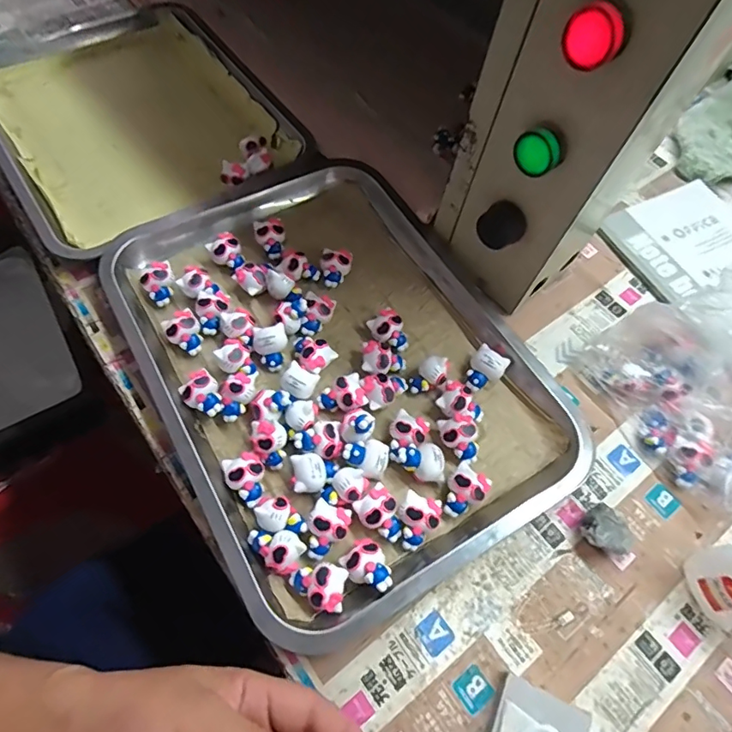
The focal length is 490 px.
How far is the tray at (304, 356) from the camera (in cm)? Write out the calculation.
Edges: (165, 219), (405, 608)
Physical size ≈ 35.3 cm
Apparent size = √((405 − 165)² + (608 − 219)²) = 457 px
Depth = focal length × physical size ÷ apparent size = 490 × 35.3 ÷ 457 = 37.8 cm
